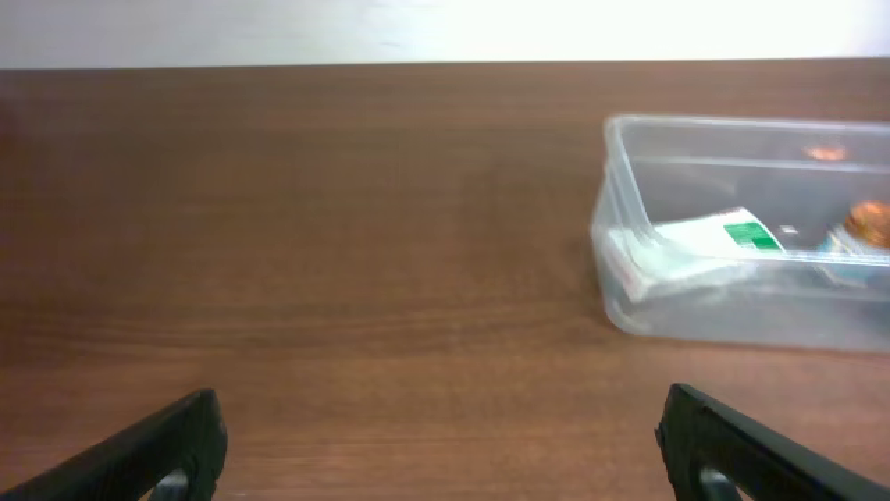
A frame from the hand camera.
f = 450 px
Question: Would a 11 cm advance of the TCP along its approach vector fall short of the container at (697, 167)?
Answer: Yep

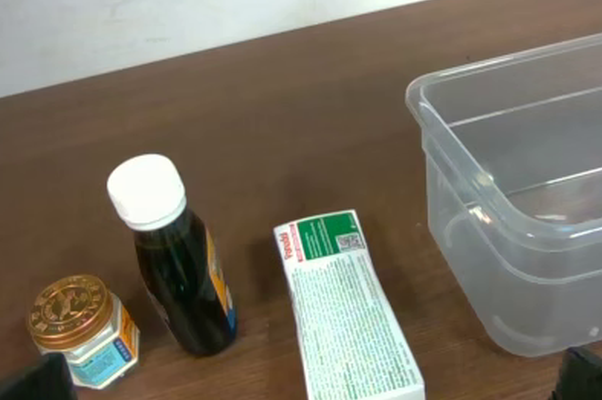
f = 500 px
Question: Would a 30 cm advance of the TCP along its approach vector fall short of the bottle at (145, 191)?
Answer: Nope

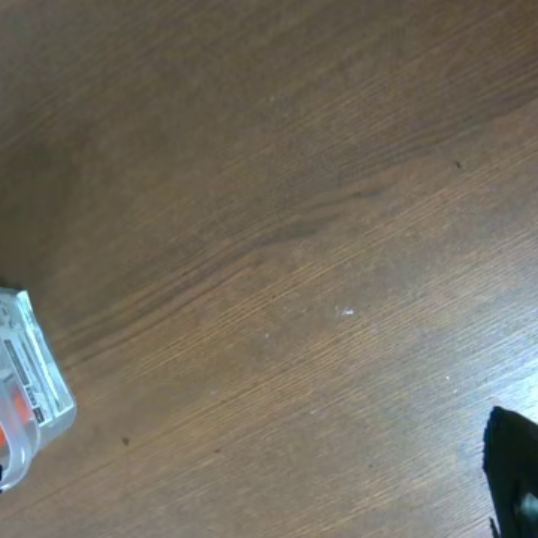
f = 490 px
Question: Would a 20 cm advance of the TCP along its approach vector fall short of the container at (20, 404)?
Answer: Nope

